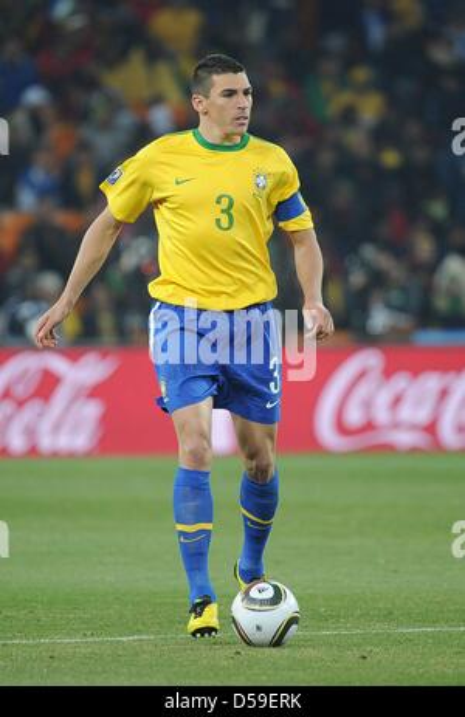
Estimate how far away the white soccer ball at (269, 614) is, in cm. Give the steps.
Endpoints: (230, 614), (300, 614)
True span ≈ 29.1 cm
Span in pixels = 300 - 230 = 70 px
Focal length ≈ 1750 px
Depth = focal length * true span / span in pixels = 1750 * 29.1 / 70 = 727.5 cm
